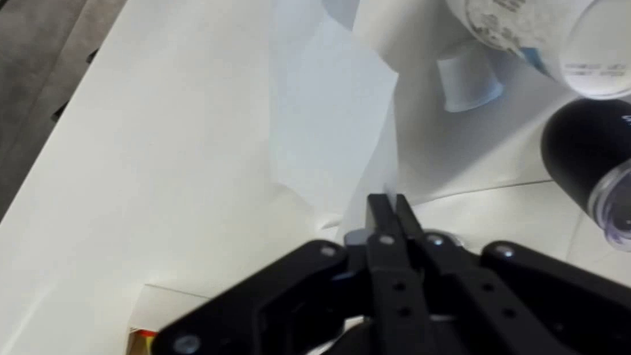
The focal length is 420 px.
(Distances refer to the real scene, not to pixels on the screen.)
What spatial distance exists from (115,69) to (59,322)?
43.4 centimetres

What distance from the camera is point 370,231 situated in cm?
14.8

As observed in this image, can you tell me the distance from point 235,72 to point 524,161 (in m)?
0.31

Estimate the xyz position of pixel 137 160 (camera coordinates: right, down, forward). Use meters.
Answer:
(-0.190, -0.019, 0.443)

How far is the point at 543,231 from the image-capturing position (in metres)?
0.49

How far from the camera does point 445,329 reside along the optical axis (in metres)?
0.09

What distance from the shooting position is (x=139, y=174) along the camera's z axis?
1.490 ft

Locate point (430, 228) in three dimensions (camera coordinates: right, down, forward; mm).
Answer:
(133, 59, 487)

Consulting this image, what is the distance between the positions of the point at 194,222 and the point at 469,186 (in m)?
0.32

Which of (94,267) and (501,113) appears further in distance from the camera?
(94,267)

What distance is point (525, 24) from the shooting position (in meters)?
0.23

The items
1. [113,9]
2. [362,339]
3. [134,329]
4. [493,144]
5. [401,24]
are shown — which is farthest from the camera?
[113,9]

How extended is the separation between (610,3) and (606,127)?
6.80 inches

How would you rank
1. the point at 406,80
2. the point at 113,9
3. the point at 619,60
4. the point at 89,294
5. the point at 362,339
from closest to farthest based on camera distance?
1. the point at 362,339
2. the point at 619,60
3. the point at 406,80
4. the point at 89,294
5. the point at 113,9

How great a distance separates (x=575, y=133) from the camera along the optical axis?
365 mm

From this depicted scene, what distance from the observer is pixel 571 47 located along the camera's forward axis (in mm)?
217

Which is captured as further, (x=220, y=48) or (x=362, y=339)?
(x=220, y=48)

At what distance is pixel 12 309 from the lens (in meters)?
0.60

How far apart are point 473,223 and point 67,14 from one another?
1.30 metres

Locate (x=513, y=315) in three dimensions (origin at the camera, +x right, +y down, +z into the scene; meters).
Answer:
(0.041, 0.029, 0.089)

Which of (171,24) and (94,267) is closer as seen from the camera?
(171,24)

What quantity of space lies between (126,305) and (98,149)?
26.3 centimetres

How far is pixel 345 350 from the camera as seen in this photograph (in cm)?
8.7
